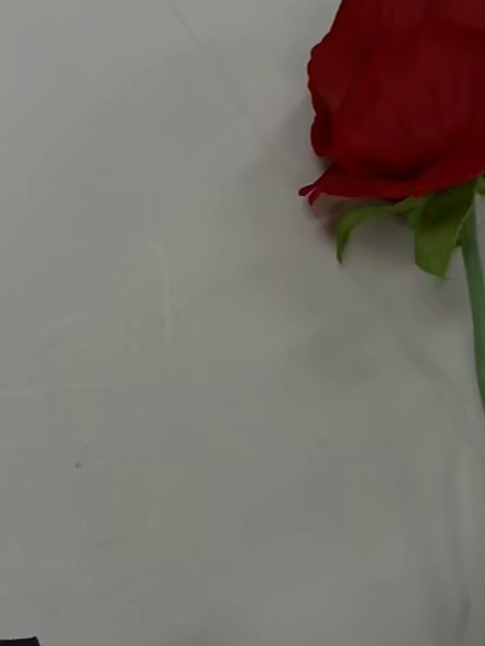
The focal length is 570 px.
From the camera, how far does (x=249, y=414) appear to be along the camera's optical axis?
17.8 cm

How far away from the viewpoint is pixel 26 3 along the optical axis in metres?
0.212

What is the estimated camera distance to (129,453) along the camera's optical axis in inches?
6.66

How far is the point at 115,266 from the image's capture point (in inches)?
7.35

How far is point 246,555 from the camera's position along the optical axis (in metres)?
0.165

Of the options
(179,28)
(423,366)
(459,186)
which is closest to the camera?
(459,186)

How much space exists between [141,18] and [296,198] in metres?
0.088

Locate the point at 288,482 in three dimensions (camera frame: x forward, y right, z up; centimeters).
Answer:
(17.3, 1.4, -5.0)

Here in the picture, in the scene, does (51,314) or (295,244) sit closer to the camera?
(51,314)

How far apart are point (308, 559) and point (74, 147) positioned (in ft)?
0.504

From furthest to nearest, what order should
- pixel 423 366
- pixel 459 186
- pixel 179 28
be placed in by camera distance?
1. pixel 179 28
2. pixel 423 366
3. pixel 459 186

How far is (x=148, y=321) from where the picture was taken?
0.599 feet

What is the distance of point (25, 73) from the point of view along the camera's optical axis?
20.3 cm

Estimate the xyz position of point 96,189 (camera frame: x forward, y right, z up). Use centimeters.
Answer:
(19.4, -4.8, 4.4)

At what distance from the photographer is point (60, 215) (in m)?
0.189

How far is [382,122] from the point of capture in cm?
16.4

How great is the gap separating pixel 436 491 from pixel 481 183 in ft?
0.325

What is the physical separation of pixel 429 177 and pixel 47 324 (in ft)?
0.398

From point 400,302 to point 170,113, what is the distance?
4.09 inches

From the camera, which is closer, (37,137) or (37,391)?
(37,391)

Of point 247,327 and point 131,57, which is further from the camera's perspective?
point 131,57

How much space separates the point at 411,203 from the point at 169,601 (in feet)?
0.464

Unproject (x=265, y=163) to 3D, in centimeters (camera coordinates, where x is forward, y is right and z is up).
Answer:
(20.7, 0.8, 5.6)
